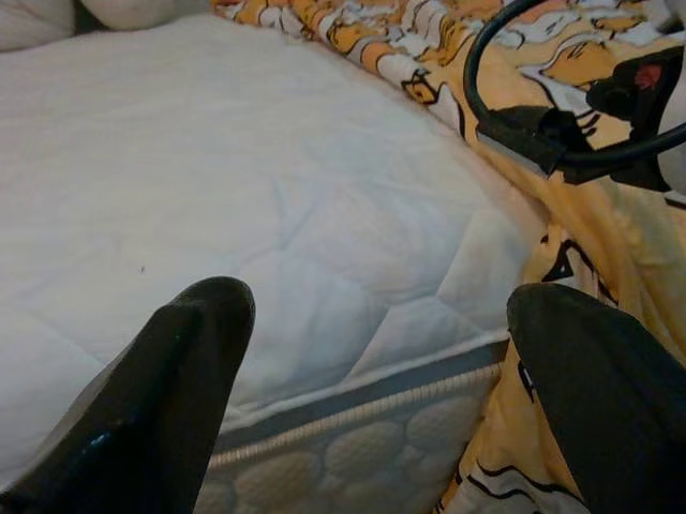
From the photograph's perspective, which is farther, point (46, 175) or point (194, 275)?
point (46, 175)

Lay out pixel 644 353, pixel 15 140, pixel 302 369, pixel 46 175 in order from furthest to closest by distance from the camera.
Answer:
pixel 15 140 → pixel 46 175 → pixel 302 369 → pixel 644 353

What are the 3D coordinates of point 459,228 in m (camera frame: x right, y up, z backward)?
(0.089, 0.026, -0.354)

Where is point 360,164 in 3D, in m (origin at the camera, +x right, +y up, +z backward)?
(0.012, 0.094, -0.427)

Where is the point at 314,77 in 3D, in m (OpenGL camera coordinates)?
(-0.051, 0.274, -0.649)

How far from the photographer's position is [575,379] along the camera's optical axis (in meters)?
0.077

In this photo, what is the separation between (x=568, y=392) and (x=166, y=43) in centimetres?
106.0

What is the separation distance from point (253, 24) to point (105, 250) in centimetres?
83.3

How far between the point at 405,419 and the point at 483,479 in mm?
90

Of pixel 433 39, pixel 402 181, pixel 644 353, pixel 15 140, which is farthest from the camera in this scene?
pixel 433 39

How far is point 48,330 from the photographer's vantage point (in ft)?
0.965

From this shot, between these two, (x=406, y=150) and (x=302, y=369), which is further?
(x=406, y=150)

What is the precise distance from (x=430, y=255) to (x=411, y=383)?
0.325 feet

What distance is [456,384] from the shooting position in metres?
0.340

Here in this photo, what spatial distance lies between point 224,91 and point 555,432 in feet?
2.159

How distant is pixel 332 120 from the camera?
0.515m

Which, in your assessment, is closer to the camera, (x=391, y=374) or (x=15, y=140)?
(x=391, y=374)

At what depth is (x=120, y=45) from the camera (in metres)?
0.930

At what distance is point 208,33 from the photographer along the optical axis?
3.164 ft

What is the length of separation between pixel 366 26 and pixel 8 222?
585mm

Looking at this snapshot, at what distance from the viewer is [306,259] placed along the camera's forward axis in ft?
1.106

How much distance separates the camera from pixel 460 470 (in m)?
0.387

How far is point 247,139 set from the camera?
1.623 feet
